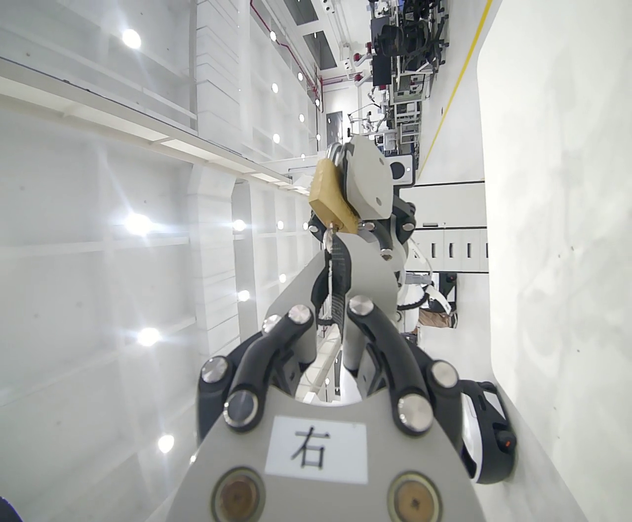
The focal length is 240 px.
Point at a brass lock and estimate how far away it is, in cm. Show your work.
Location: (331, 195)
Edges: (311, 208), (342, 194)
Apparent size = sqrt((342 - 311)^2 + (208 - 194)^2) = 34 px
Physical size ≈ 2.4 cm
Depth = focal length * physical size / apparent size = 240 * 2.4 / 34 = 16.9 cm
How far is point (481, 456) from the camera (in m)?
1.298
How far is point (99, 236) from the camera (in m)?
2.802
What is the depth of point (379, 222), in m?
0.190
